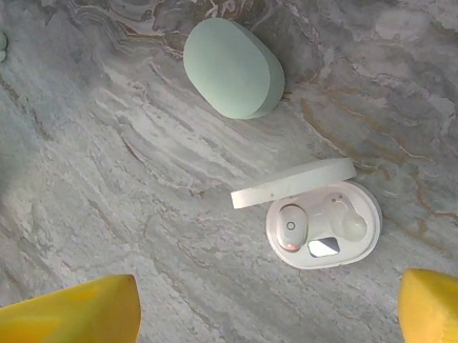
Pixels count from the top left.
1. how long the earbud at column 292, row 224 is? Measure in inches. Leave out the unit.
0.9
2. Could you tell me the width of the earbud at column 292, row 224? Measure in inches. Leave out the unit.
0.6
